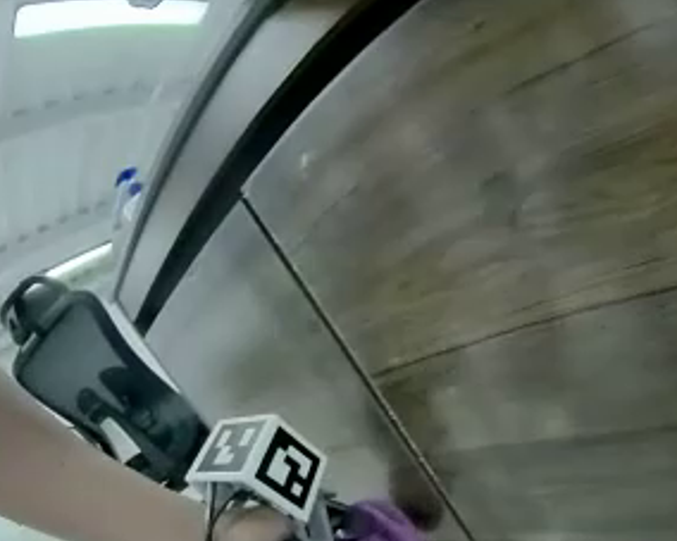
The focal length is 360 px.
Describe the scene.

A tilted, slightly blurry view shows a large wood-grain surface with a dark seam running across it. A bare arm reaches in at the lower left, near a cube printed with black and white markers and something purple. Behind are a dark mesh-backed office chair, white walls and a bright ceiling light.

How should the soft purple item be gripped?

Gently, with a light pinch.

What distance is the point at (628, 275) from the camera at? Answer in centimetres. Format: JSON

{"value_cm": 17.4}

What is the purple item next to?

It is next to the cube with black and white markers.

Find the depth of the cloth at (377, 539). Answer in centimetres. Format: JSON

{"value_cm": 29.5}

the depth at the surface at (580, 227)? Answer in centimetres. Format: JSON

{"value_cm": 18.6}

